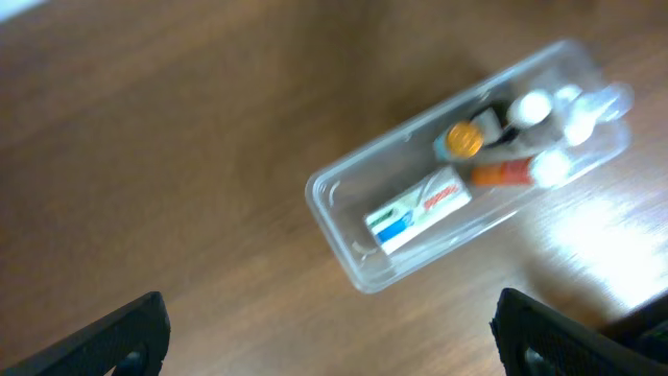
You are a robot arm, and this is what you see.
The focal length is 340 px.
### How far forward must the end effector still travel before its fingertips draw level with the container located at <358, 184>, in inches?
Approximately 13 in

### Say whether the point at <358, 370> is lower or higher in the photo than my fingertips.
Lower

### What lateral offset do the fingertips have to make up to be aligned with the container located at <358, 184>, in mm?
Right 30 mm

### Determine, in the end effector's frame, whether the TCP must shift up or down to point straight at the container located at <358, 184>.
Down

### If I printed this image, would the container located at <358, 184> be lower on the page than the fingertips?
No

